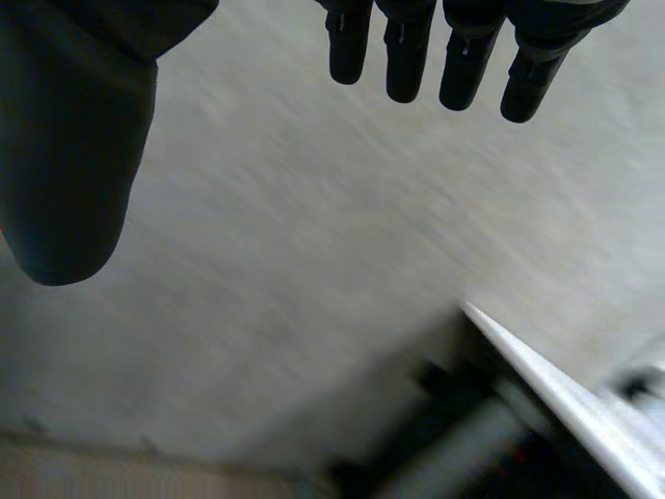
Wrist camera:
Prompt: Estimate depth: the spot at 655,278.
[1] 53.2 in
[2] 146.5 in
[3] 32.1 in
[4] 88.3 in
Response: [1]

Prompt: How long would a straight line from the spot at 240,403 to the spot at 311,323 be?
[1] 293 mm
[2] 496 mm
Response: [1]

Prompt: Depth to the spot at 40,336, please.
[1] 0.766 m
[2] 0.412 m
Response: [1]

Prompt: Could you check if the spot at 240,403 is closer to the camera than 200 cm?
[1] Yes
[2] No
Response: [1]

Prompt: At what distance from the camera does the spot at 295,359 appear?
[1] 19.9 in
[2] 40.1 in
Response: [2]

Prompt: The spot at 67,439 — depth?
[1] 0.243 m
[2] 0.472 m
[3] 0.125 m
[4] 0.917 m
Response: [4]

